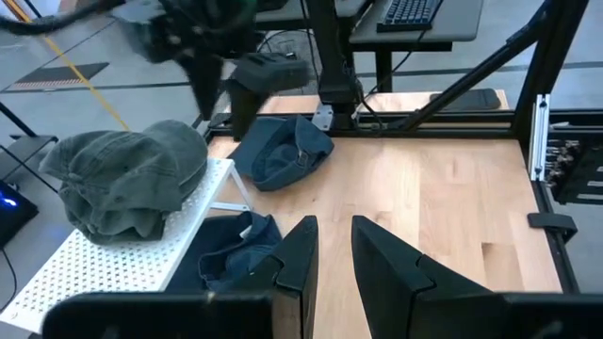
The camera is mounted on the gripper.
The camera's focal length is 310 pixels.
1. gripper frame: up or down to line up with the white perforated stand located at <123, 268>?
For pointing at the white perforated stand located at <123, 268>, the required vertical shift in the gripper's own frame is down.
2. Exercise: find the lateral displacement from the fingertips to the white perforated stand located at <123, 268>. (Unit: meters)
For the white perforated stand located at <123, 268>: 0.260 meters left.
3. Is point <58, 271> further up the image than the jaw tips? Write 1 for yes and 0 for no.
0.
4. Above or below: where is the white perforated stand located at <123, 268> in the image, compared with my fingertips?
The white perforated stand located at <123, 268> appears below the fingertips in the image.
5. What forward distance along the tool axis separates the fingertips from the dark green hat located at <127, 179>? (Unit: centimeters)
Around 28.0 centimeters to go.
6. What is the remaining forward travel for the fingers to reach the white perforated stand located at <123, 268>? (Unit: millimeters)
Something like 251 millimeters.
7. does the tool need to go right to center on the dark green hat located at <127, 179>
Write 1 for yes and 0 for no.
0
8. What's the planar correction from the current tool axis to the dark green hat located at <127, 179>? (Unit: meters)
The in-plane displacement from the gripper axis to the dark green hat located at <127, 179> amounts to 0.247 meters left and 0.092 meters down.
